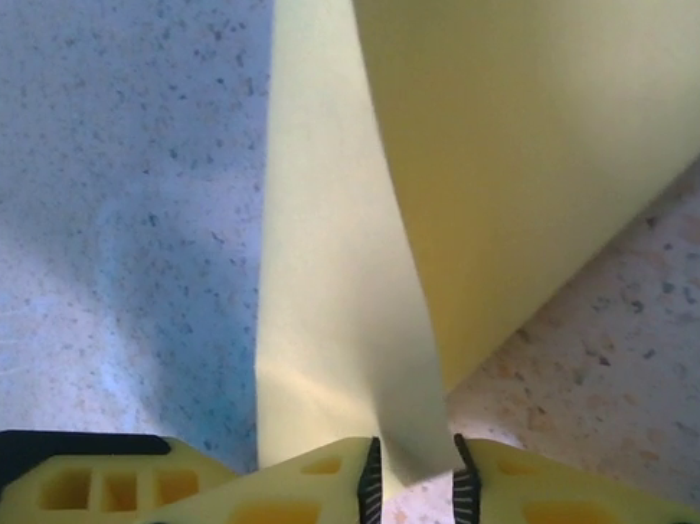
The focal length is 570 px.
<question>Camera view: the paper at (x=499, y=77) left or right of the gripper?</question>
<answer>Relative to my fingers, the paper at (x=499, y=77) is on my right.</answer>
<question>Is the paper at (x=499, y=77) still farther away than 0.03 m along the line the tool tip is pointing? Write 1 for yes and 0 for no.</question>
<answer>0</answer>
